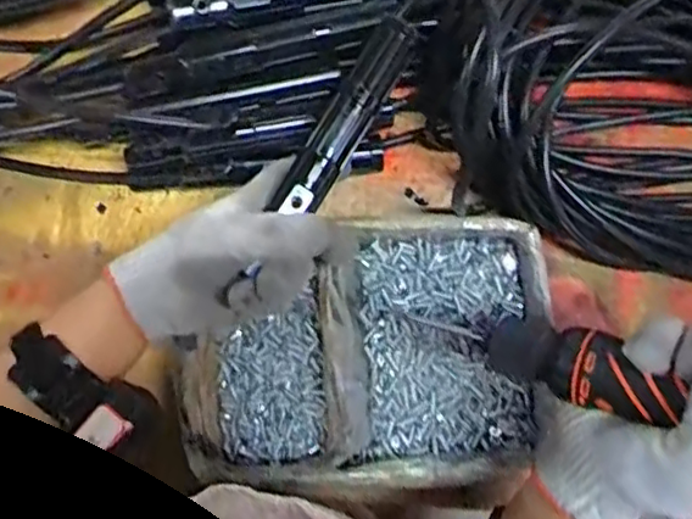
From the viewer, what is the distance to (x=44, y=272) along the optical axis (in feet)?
1.870

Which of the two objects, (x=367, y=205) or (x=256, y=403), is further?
(x=367, y=205)

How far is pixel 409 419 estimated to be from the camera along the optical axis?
54.2 cm

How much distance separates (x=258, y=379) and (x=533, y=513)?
0.216m

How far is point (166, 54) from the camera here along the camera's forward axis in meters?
0.521

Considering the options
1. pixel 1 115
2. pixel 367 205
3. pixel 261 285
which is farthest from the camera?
pixel 367 205

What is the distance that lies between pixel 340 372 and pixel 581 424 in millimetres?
177

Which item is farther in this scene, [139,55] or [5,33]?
[5,33]

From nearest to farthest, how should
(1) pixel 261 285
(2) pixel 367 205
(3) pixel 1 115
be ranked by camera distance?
(1) pixel 261 285, (3) pixel 1 115, (2) pixel 367 205

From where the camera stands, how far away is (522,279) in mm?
555

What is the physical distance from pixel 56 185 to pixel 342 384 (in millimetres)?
275

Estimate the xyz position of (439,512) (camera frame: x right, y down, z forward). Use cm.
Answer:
(7.0, 19.1, 55.9)

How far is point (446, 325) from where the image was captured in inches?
21.56

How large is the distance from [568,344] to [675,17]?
32.5 cm

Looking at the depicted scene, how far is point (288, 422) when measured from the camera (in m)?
0.532

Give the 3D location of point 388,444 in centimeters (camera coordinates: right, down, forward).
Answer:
(3.0, 13.4, 53.6)

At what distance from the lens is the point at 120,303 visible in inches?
18.73

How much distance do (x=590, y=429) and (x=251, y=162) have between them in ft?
0.992

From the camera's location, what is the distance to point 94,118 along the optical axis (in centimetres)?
52.7

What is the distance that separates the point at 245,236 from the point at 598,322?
0.292m

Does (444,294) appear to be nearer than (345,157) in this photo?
No

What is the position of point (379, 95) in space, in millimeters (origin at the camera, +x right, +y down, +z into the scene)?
(22, -109, 494)

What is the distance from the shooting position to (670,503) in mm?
368
